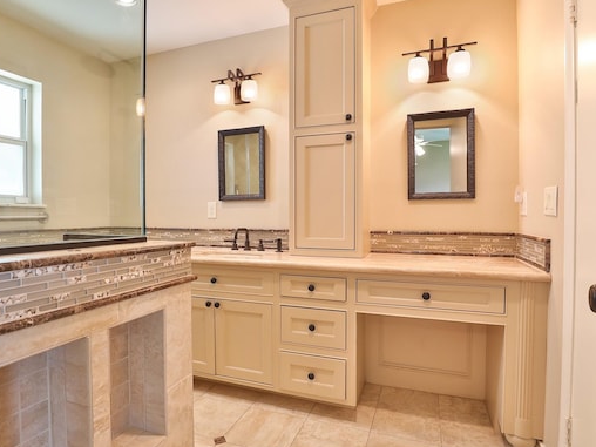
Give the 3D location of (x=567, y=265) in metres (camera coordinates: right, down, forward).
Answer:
(1.04, 0.16, 1.37)

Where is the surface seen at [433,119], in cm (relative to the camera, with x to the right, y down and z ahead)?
(87, -67, 224)

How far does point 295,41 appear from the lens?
219 cm

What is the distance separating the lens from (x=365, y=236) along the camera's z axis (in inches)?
86.8

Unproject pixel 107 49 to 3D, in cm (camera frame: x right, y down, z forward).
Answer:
(-120, -109, 209)

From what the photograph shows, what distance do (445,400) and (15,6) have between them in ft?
11.5

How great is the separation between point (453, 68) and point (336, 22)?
2.53 feet

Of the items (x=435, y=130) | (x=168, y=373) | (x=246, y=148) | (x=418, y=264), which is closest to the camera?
(x=168, y=373)

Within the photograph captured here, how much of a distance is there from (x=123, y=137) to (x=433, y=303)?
200 centimetres

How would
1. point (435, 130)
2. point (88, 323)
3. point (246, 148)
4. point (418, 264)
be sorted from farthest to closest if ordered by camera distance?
point (246, 148)
point (435, 130)
point (418, 264)
point (88, 323)

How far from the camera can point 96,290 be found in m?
0.88

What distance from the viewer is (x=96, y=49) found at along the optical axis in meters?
2.17

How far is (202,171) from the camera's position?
285cm

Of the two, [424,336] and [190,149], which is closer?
[424,336]

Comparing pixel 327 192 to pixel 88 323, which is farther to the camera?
pixel 327 192

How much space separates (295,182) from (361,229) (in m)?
0.52

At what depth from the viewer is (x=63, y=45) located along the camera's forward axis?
2.17 m

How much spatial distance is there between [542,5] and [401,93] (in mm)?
809

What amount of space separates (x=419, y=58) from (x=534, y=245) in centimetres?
130

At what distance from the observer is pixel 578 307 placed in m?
1.29

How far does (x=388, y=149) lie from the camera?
2.34 meters

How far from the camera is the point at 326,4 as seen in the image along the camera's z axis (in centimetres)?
213

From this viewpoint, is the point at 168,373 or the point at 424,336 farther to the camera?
the point at 424,336
